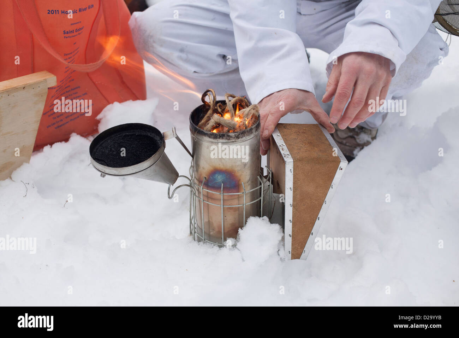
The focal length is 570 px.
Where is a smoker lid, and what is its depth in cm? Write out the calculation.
Pixel: (133, 145)
Opposite edges: (91, 157), (163, 140)
Size in the image = sqrt((163 - 91)**2 + (157 - 140)**2) = 74 px
Actual size ~ 10.4 cm
Distance from the camera = focal length * actual size / size in the image = 570 * 10.4 / 74 = 80.1 cm
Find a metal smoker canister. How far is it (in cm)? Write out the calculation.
Pixel: (226, 175)
Opposite edges: (222, 101), (225, 240)
Size in the image = sqrt((225 - 222)**2 + (240 - 101)**2) = 139 px
Actual size ~ 19.7 cm
Distance from the camera = focal length * actual size / size in the image = 570 * 19.7 / 139 = 80.8 cm
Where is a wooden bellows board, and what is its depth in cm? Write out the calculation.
Pixel: (303, 181)
Opposite edges: (301, 258), (305, 124)
Size in the image = sqrt((305 - 301)**2 + (258 - 124)**2) = 134 px
Actual size ~ 18.7 cm
Distance from the camera = focal length * actual size / size in the image = 570 * 18.7 / 134 = 79.5 cm
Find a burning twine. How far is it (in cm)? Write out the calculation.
Pixel: (222, 109)
Opposite edges: (206, 113), (259, 110)
Size in the image = sqrt((259 - 206)**2 + (113 - 110)**2) = 53 px
Actual size ~ 7.5 cm
Distance from the camera = focal length * actual size / size in the image = 570 * 7.5 / 53 = 80.7 cm
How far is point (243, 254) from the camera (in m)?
0.820
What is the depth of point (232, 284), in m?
0.793
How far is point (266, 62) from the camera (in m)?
0.936
